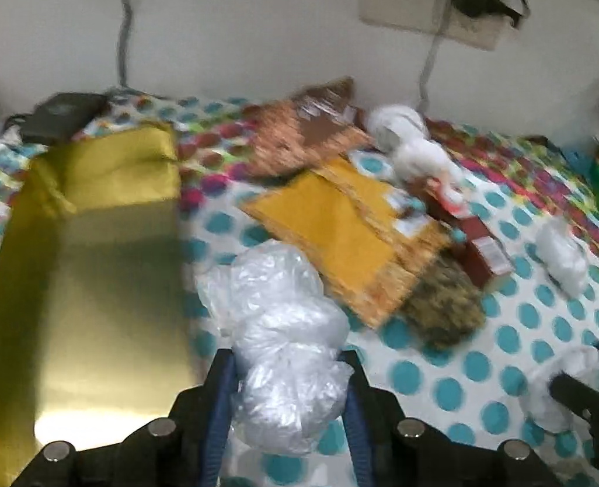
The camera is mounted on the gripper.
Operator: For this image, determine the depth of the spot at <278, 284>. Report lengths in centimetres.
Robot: The camera is 12 cm from the spot at <278, 284>.
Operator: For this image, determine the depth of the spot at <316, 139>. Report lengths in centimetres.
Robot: The camera is 32 cm from the spot at <316, 139>.
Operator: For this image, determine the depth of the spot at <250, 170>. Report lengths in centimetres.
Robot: The camera is 33 cm from the spot at <250, 170>.
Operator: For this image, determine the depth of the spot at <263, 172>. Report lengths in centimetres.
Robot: The camera is 32 cm from the spot at <263, 172>.
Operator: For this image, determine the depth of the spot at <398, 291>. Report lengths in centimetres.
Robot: The camera is 24 cm from the spot at <398, 291>.
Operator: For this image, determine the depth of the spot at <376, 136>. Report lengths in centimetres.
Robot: The camera is 36 cm from the spot at <376, 136>.
